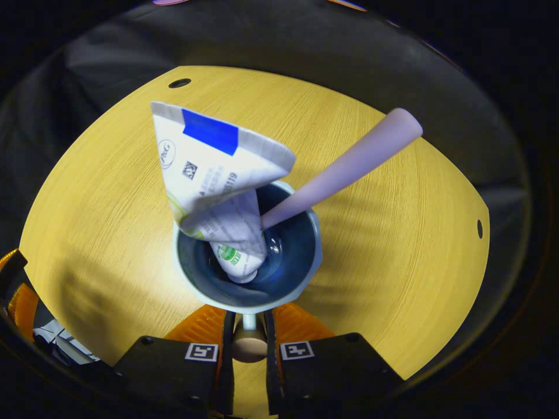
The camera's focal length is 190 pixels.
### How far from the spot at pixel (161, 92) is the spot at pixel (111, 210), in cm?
About 30.9 cm.

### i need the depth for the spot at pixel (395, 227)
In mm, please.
About 218 mm.

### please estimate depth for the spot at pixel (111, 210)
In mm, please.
About 168 mm.

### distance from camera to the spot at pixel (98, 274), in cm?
About 13.7 cm.

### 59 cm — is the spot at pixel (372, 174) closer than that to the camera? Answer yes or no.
Yes.

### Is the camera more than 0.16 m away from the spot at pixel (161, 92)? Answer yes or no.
Yes.

